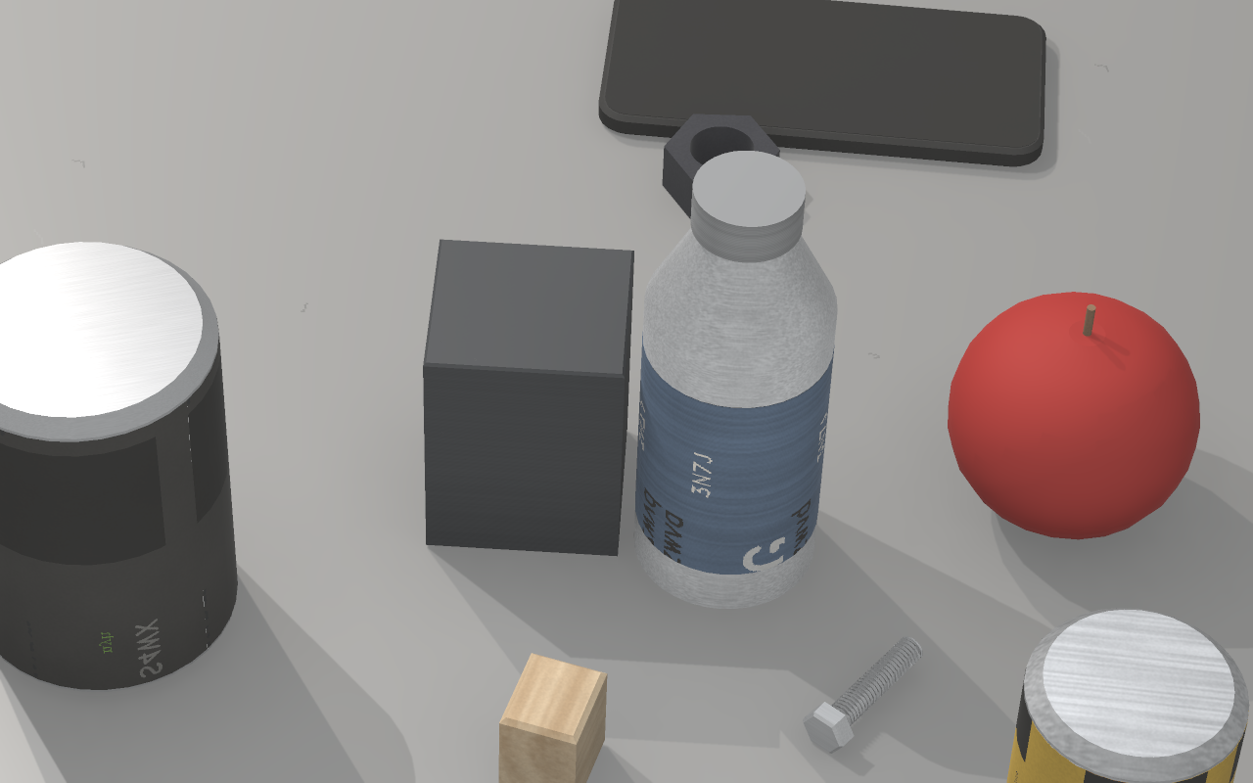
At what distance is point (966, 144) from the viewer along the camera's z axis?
1167mm

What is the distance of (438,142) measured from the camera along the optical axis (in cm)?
117.3

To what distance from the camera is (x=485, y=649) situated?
102.3cm

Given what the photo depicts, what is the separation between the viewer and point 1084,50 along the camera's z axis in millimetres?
1214

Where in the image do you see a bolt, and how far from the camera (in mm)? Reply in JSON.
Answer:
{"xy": [859, 697], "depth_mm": 1003}

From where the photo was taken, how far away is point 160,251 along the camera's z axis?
3.719 ft

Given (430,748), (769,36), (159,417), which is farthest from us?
(769,36)

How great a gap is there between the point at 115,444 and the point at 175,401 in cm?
1.9

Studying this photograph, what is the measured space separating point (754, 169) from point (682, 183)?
187mm

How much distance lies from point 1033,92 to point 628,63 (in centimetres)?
13.3

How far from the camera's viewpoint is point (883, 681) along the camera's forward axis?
1.008m

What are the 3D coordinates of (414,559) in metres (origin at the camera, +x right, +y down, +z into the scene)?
(-0.061, 0.049, 1.046)

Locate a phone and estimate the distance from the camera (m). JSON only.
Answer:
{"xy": [832, 75], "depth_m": 1.189}

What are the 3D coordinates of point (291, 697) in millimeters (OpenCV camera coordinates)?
(-94, 86, 1009)

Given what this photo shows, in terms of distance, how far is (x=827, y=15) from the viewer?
3.972 ft

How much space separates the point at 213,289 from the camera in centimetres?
112.2

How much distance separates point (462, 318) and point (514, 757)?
0.410 ft

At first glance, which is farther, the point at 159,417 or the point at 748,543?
the point at 748,543
